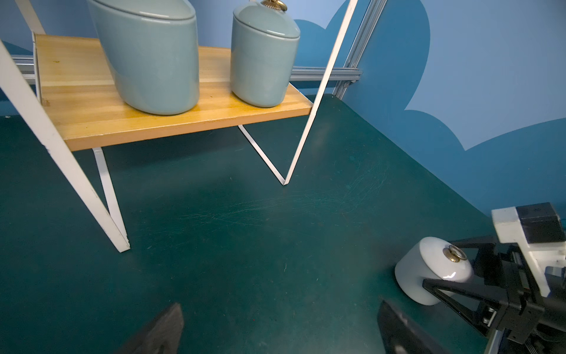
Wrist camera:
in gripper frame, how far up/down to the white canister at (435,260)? 116 mm down
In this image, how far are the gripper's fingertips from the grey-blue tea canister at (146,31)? 193 mm
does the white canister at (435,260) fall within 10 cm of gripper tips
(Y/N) N
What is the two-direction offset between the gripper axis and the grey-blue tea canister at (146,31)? 96 mm to the left, 121 mm up
